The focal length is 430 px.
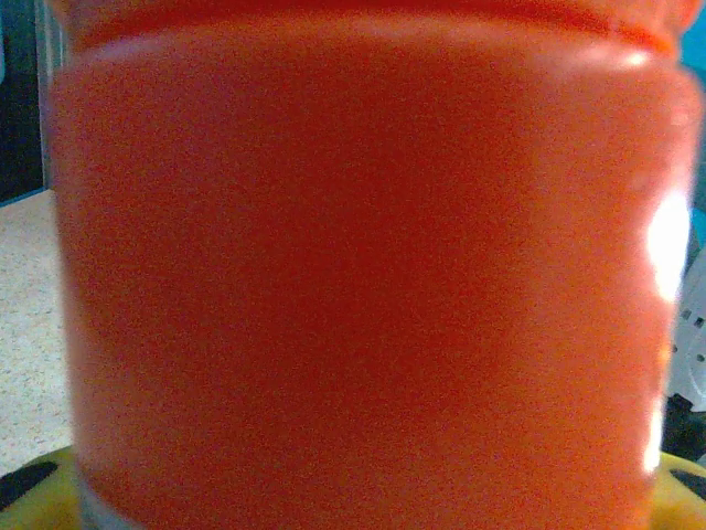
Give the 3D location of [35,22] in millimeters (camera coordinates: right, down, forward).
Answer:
(-414, -315, 555)

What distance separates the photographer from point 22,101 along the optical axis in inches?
22.52

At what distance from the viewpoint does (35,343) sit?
15.15 inches

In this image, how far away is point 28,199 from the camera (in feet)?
1.950

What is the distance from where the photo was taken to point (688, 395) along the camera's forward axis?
12.72 inches

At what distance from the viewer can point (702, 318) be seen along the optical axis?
12.41 inches

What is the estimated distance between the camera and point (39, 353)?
14.85 inches

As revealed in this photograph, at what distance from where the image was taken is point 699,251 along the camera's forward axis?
12.41 inches

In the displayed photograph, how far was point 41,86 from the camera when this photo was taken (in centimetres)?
59.1

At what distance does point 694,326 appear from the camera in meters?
0.318
